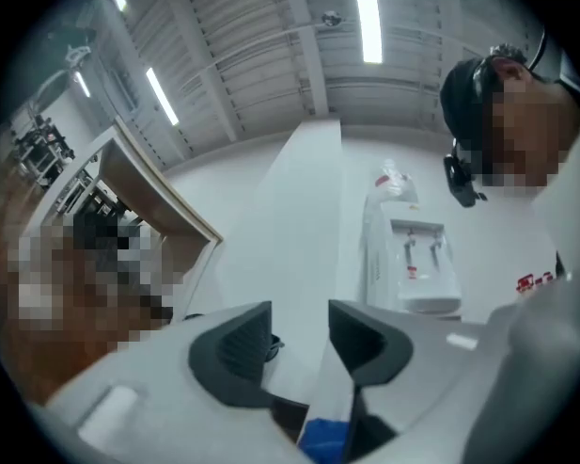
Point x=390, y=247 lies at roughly 42.0 cm from the camera.
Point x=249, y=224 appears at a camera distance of 69.8 cm.
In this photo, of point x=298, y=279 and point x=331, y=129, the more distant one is point x=331, y=129.
